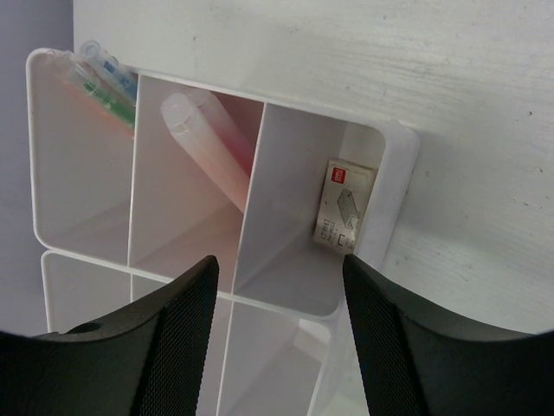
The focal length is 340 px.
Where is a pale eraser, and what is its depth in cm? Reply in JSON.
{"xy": [349, 181], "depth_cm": 19.8}
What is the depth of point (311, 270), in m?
0.192
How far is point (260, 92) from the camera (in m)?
0.241
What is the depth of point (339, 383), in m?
0.258
